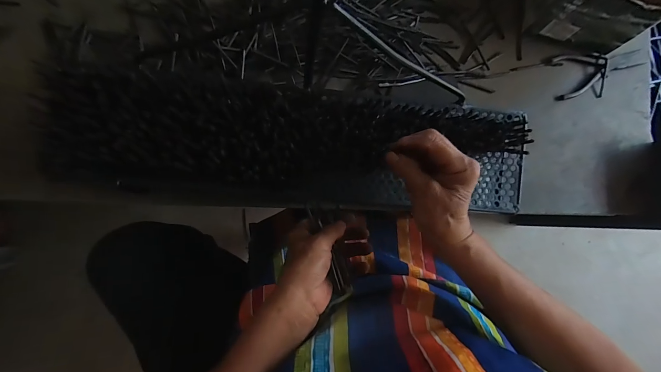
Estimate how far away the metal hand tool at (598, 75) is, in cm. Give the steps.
Edge pixels: (547, 62), (608, 62)
Real size across the view ≈ 10.9 cm
Size in pixels = 608 - 547 = 61 px
Focal length ≈ 300 px
Depth = focal length × real size / size in pixels = 300 × 10.9 / 61 = 53.6 cm
